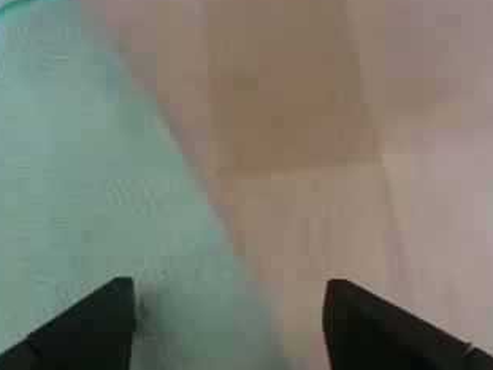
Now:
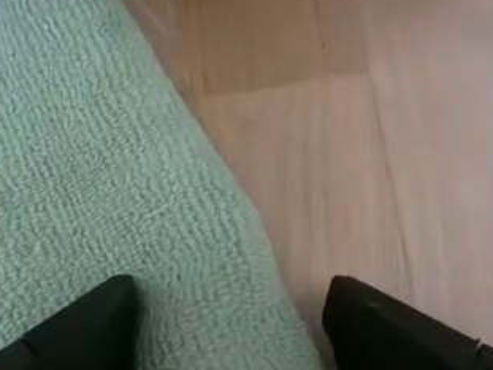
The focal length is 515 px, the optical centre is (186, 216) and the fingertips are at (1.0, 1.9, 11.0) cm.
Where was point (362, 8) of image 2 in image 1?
[370, 100]
